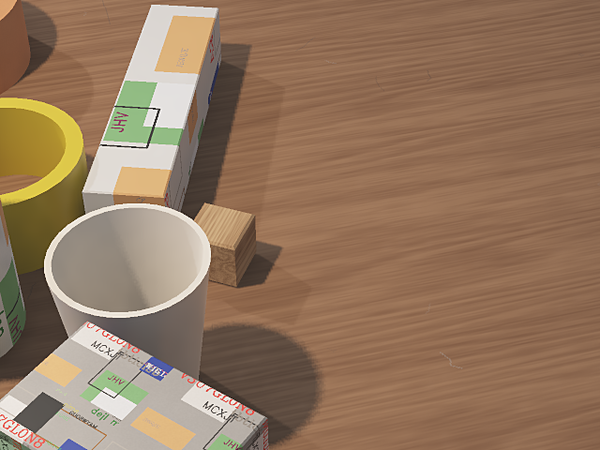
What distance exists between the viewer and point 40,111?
641 millimetres

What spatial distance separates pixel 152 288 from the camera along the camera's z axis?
21.58 inches

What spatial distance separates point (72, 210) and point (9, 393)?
194 mm

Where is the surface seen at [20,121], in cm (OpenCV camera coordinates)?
(-15.6, -5.8, 65.0)

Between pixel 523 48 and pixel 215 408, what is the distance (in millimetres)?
430

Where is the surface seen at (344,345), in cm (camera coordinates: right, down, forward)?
(2.2, 6.0, 57.7)

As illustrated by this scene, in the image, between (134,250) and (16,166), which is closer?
(134,250)

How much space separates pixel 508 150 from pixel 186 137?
7.57 inches

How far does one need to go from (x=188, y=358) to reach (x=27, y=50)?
323mm

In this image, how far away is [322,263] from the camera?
2.037 feet

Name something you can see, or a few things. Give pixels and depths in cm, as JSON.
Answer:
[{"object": "box", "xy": [158, 112], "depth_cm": 65.4}]

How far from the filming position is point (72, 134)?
626mm

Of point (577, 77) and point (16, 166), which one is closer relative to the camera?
point (16, 166)

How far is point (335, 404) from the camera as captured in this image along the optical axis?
21.64 inches

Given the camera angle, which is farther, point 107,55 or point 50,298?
point 107,55

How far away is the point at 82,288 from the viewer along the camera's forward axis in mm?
529

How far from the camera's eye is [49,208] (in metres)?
0.599

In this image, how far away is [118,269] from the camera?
54.0 cm
